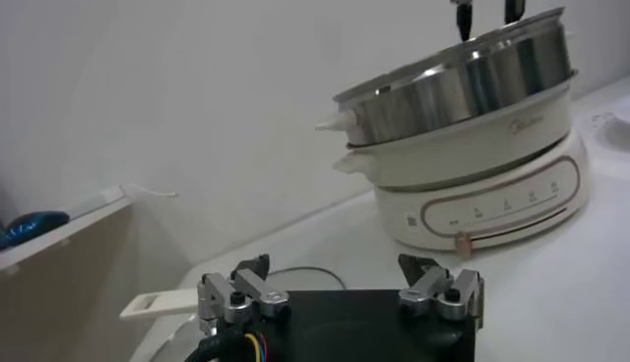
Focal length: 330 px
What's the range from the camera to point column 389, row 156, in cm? 37.9cm from the camera.
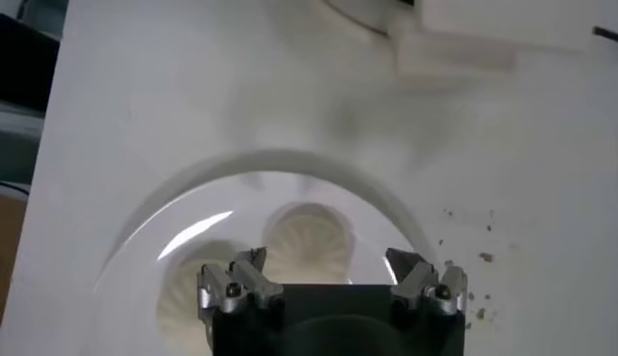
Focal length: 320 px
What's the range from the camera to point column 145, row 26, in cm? 31.5cm from the camera.
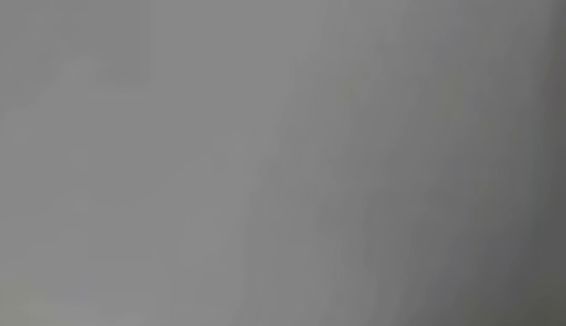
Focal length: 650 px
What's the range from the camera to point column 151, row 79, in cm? 70.0cm from the camera.
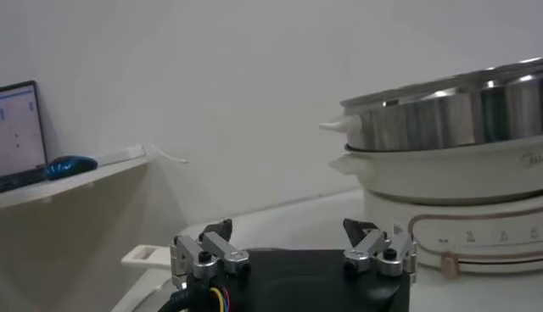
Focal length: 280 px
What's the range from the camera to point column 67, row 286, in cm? 85.5cm from the camera.
